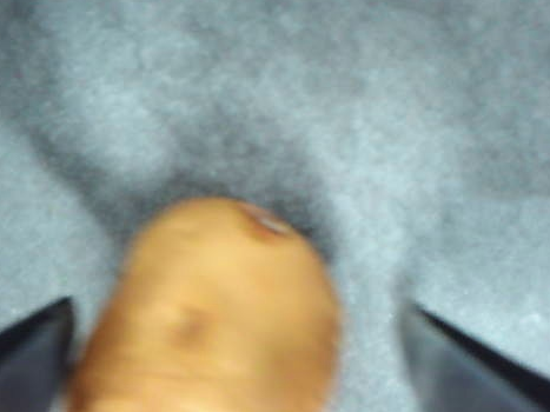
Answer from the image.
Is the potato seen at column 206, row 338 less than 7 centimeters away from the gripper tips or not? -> Yes.
